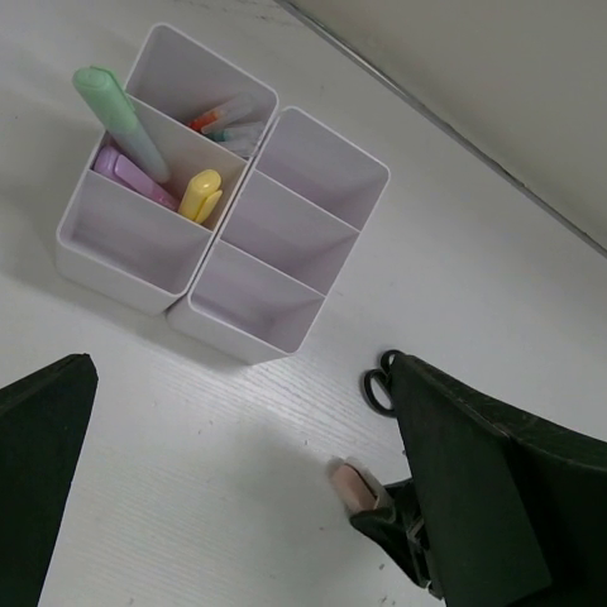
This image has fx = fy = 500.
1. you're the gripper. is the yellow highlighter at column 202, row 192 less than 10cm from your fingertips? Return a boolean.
False
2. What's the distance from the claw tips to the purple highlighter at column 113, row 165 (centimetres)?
22.9
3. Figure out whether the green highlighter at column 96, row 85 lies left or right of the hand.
left
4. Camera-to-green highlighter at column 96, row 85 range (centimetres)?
26.7
